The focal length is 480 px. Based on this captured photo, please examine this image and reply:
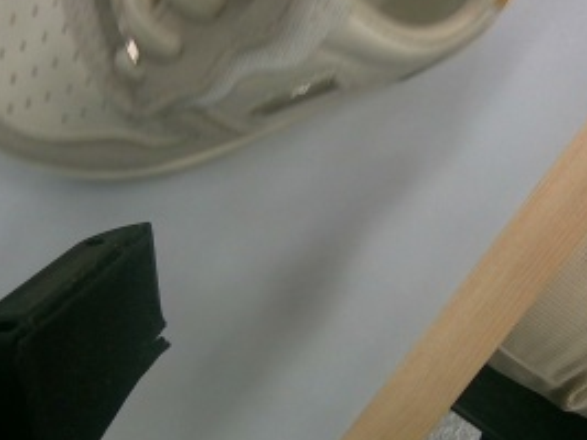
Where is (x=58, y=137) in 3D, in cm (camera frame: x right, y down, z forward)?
(-6.3, -2.2, 13.4)

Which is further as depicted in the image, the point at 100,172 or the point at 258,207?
the point at 258,207

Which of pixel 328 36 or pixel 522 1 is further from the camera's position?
pixel 522 1

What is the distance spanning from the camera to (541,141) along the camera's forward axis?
0.550 ft

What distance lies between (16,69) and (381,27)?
0.301 ft

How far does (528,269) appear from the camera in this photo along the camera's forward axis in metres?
0.195

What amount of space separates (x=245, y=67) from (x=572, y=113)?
126mm

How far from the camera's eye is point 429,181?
6.66 inches

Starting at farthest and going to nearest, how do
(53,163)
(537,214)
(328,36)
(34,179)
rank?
(537,214) → (34,179) → (53,163) → (328,36)

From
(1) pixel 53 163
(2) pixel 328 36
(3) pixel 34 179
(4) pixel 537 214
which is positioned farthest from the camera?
(4) pixel 537 214

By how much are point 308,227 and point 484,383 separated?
0.265 m

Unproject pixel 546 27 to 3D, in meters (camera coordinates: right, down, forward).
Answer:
(0.090, -0.069, 0.163)

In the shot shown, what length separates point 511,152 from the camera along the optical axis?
168mm

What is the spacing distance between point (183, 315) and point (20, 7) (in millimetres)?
103

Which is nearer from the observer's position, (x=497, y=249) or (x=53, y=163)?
(x=53, y=163)

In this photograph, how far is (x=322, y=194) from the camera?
0.169 meters

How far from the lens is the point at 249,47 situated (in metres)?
0.106

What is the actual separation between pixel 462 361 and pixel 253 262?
103 mm

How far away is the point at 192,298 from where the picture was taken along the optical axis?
0.566 ft

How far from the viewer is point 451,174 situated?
0.169 meters

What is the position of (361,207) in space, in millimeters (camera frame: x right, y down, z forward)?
(25, -4, 170)

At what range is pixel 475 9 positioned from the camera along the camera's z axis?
0.350ft

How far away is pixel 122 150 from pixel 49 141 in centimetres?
1.8
